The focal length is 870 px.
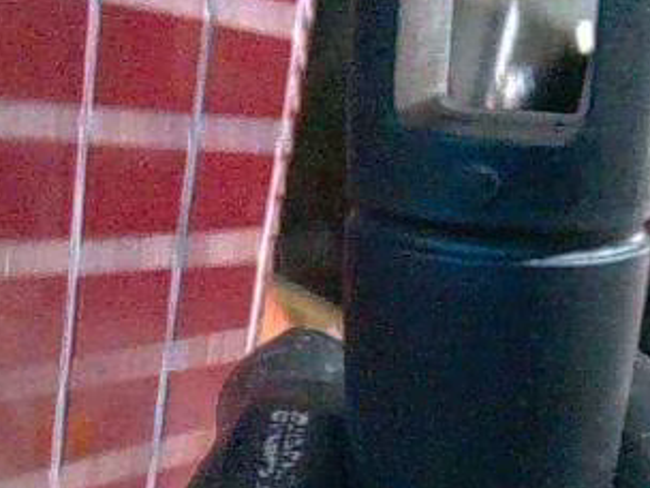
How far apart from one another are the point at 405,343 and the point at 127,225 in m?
0.287

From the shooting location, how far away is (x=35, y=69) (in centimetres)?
29.3

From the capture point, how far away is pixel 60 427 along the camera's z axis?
341 millimetres

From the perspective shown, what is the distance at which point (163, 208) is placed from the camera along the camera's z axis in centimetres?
34.4

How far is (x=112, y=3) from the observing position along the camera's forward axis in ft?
0.998

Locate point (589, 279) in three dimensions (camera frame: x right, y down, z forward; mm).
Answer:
(17, 2, 57)

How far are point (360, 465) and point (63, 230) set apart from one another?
0.270 metres

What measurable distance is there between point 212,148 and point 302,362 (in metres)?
0.279

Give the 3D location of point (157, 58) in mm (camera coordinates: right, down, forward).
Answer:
(-59, -65, 323)

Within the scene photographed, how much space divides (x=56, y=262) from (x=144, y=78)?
2.85 inches

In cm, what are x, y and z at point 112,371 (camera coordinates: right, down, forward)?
(-8.4, 5.1, 35.1)

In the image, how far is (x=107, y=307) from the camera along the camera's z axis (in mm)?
341

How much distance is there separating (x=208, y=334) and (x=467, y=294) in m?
0.332

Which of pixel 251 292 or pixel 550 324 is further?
pixel 251 292

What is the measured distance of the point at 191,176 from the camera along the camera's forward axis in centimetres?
34.9

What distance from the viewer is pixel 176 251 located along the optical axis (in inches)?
13.99

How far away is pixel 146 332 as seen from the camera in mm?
357

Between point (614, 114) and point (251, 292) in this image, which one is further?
point (251, 292)

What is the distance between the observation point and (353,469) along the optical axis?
6.6cm

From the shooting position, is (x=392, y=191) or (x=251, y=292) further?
(x=251, y=292)
